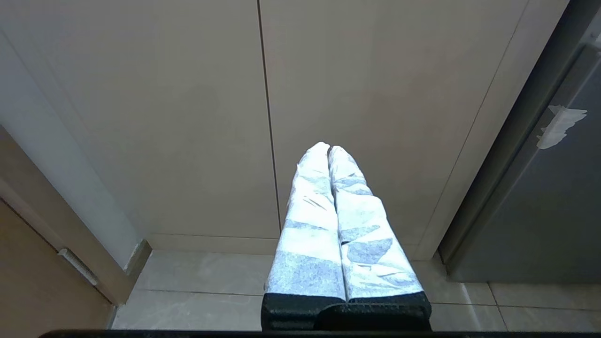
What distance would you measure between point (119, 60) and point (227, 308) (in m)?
0.876

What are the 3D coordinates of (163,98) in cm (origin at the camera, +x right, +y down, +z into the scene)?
(-36.9, -20.1, 81.4)

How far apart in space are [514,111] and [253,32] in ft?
2.186

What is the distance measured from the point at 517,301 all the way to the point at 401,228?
44.4 cm

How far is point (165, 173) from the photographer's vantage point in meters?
1.010

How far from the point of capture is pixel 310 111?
0.797 m

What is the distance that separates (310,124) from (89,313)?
1.006m

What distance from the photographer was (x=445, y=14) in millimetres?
615

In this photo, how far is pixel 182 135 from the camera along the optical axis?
2.929ft

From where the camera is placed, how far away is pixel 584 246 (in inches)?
34.82

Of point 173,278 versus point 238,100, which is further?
point 173,278

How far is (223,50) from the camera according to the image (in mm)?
713

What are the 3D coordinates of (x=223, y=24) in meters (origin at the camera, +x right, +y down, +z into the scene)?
(-0.173, -0.330, 0.674)

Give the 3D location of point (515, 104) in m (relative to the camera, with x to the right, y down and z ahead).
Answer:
(0.536, -0.172, 0.755)

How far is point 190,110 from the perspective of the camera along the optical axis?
83.2 centimetres

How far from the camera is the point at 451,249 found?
1029mm

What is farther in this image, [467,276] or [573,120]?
[467,276]

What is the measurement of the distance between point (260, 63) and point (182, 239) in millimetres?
865

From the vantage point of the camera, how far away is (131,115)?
0.861 metres

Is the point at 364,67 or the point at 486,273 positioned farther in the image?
the point at 486,273

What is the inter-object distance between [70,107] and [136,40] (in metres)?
0.330
